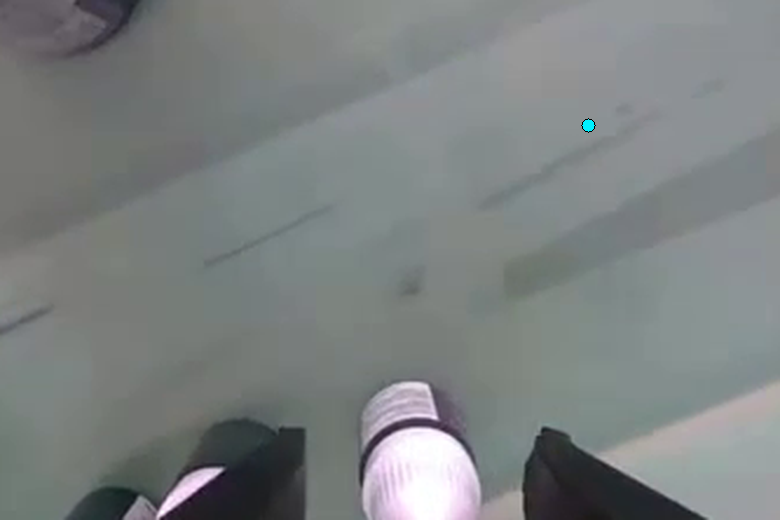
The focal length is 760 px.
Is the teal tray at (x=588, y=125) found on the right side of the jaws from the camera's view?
yes
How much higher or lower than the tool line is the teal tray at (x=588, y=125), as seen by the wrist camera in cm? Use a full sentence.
Measured in the wrist cam image, the teal tray at (x=588, y=125)'s vertical distance from the end effector's aim line is 4.5 cm up.
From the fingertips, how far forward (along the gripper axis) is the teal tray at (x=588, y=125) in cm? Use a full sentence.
Projected onto the approach axis, the distance from the fingertips to the teal tray at (x=588, y=125) comes to 4.0 cm.
